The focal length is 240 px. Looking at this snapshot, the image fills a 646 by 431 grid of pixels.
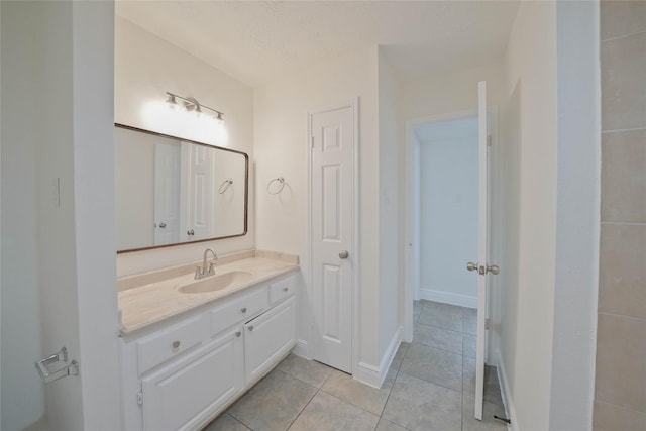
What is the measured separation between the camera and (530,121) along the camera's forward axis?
114 cm

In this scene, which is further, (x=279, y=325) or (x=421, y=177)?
(x=421, y=177)

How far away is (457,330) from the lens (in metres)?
2.52

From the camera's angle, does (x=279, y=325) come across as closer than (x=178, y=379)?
No

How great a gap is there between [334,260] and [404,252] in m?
0.81

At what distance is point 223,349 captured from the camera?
143cm

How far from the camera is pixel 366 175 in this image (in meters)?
1.76

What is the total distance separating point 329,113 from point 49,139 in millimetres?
1594

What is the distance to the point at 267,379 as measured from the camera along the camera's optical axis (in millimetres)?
1829

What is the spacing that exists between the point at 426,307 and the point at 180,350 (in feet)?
9.50

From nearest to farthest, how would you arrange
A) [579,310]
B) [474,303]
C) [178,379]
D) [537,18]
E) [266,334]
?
1. [579,310]
2. [537,18]
3. [178,379]
4. [266,334]
5. [474,303]

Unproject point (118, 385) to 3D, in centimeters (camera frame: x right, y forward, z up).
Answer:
(-87, 101, -72)

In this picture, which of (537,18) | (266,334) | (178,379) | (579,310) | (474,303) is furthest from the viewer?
(474,303)

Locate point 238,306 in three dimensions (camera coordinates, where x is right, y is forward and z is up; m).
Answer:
(-0.54, 1.52, -0.58)

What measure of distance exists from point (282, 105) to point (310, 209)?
1.00 m

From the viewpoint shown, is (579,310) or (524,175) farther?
(524,175)

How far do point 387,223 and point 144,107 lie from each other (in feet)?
6.19

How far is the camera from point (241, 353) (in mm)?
1551

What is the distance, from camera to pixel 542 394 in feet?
2.98

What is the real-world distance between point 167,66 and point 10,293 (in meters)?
1.55

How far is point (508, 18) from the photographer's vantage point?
4.76 ft

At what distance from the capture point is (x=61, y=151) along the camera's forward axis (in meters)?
0.94

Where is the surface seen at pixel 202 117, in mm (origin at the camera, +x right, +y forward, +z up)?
(-963, 1895, 782)
